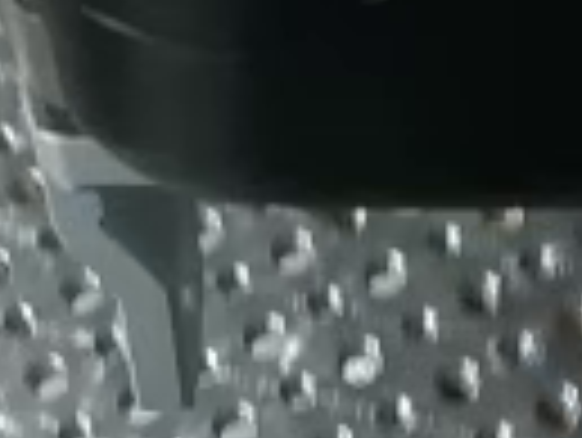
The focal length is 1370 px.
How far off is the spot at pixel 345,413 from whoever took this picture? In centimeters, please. 27.2 centimeters
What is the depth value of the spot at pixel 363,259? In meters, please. 0.288 meters
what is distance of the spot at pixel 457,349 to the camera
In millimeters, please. 276 millimeters
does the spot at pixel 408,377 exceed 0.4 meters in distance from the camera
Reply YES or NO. NO
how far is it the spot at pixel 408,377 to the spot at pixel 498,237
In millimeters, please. 37 millimeters
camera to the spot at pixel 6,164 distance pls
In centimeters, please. 30.5 centimeters
